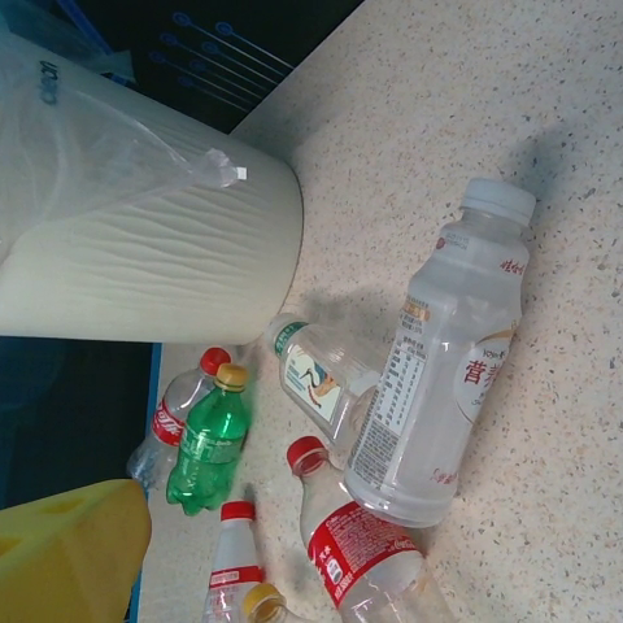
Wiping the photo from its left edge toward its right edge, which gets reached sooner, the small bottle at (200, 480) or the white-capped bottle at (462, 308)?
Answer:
The small bottle.
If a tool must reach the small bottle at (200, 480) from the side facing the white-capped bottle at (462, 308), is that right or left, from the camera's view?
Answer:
Right.
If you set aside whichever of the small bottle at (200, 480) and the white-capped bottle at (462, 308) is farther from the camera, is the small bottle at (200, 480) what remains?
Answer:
No.
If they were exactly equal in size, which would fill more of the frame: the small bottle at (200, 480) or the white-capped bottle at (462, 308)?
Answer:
The white-capped bottle.
